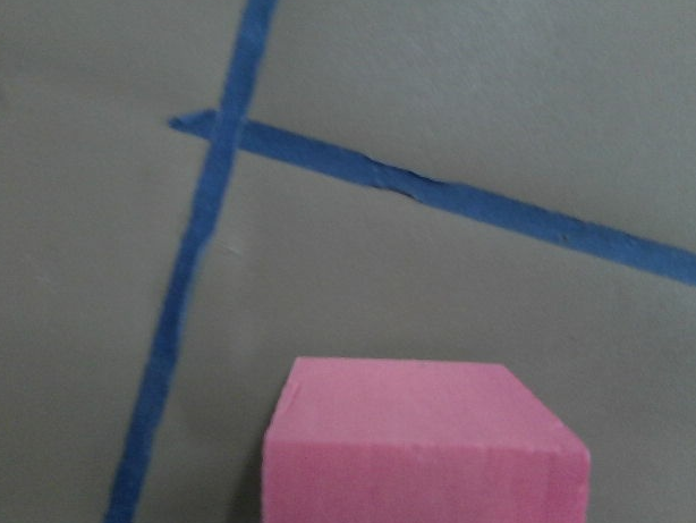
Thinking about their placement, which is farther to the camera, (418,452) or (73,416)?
(73,416)

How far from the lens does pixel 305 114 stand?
0.592 feet

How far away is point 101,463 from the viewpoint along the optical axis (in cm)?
18.6

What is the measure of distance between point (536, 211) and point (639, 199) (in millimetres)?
36

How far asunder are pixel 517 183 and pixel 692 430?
105mm

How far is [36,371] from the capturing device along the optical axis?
0.186m

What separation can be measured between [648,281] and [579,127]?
0.189 ft

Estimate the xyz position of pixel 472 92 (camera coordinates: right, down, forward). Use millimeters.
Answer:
(42, -58, 179)

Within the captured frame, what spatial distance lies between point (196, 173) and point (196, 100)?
2.5 cm

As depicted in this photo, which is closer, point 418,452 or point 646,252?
point 418,452

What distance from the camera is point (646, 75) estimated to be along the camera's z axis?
177mm

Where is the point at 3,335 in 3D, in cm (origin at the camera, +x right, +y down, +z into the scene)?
(-12.2, 2.6, 18.6)

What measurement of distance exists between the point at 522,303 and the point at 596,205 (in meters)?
0.042

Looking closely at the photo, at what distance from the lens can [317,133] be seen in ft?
0.592

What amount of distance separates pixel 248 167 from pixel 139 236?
4.5cm

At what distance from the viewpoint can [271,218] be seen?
18.2 centimetres

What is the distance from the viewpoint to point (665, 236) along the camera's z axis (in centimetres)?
17.8

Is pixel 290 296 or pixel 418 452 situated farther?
pixel 290 296

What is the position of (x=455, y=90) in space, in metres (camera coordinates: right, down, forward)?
(0.037, -0.059, 0.179)

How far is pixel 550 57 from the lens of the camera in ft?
0.582

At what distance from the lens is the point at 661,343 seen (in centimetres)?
17.9
